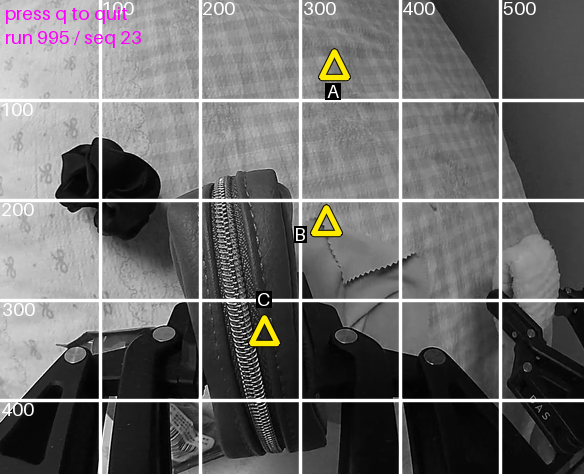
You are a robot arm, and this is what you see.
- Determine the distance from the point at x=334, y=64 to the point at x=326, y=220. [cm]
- 12.8 cm
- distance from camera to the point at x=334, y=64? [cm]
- 20.8 cm
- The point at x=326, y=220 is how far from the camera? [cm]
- 19.1 cm
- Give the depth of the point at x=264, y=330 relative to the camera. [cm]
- 7.5 cm
